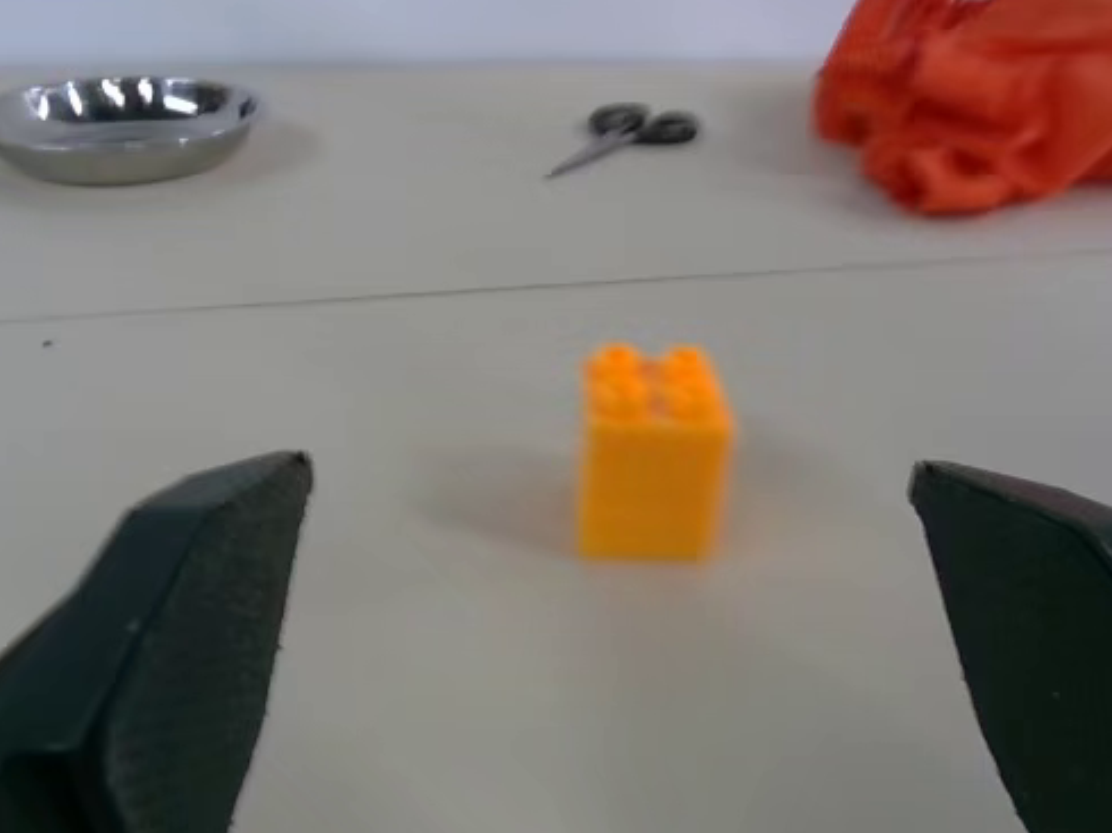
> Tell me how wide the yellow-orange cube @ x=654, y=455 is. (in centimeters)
Just about 3.3 cm.
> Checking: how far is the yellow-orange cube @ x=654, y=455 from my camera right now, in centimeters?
Somewhere near 20.7 cm.
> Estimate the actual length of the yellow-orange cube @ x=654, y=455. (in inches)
It measures roughly 2.0 in.
